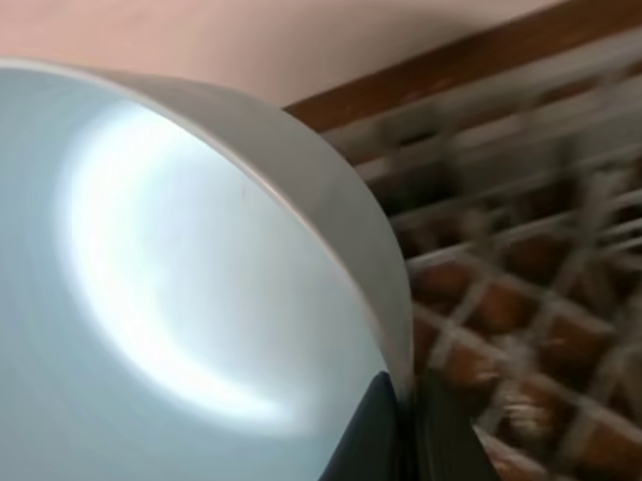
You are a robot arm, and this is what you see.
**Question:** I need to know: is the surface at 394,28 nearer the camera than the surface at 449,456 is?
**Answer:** Nope

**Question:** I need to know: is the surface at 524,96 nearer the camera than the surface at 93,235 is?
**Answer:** Nope

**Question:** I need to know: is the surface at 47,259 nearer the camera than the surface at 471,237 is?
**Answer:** Yep

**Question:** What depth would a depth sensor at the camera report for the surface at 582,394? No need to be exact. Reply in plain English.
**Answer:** Depth: 0.26 m.

